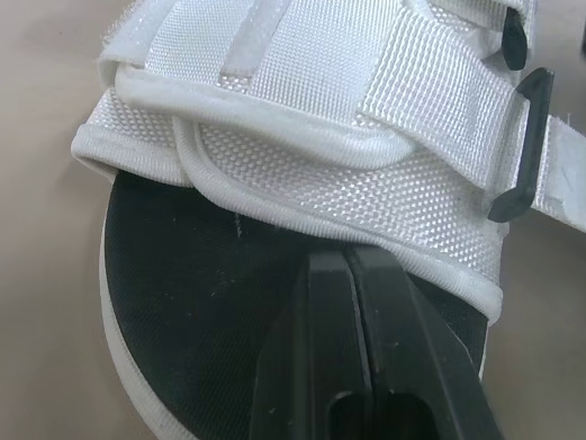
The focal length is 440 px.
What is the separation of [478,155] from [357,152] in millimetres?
30

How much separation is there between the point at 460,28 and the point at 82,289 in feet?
0.378

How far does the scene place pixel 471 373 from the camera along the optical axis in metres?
0.059

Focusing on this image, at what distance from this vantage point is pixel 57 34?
0.169 meters

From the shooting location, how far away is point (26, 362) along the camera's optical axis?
101 mm

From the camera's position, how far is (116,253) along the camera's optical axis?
0.102 meters

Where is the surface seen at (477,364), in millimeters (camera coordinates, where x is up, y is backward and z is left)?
(-33, -98, -42)

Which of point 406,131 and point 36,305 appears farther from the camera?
point 36,305

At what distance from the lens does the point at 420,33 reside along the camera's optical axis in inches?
3.56

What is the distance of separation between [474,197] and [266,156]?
0.048 metres

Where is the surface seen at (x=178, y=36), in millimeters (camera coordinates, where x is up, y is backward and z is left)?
(37, -92, 23)

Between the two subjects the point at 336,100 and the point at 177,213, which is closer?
the point at 336,100

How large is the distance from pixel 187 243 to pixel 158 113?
29 millimetres

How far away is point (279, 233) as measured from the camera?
101mm

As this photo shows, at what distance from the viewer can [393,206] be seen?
0.307ft

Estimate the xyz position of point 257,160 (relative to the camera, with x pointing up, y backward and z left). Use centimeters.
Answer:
(1.2, -9.2, 0.7)

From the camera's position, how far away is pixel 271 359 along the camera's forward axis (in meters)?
0.063

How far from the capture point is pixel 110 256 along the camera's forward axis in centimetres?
10.2

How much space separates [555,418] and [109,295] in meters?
0.110

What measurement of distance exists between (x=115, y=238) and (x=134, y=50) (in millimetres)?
42
